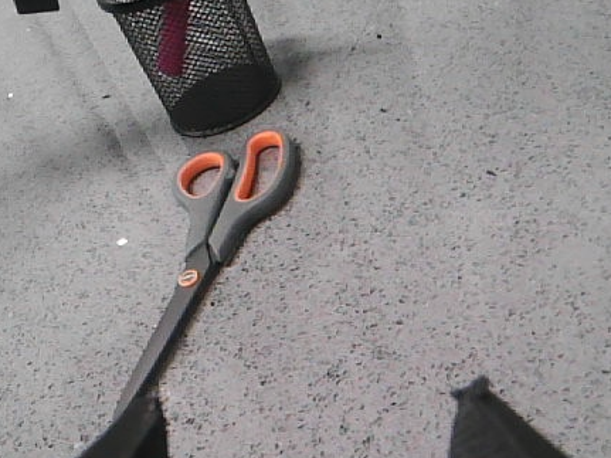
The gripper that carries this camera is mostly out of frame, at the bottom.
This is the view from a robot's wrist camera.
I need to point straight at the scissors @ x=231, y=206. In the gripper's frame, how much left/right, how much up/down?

1.7 inches left, 1.5 inches down

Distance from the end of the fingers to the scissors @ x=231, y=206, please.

11.0 inches

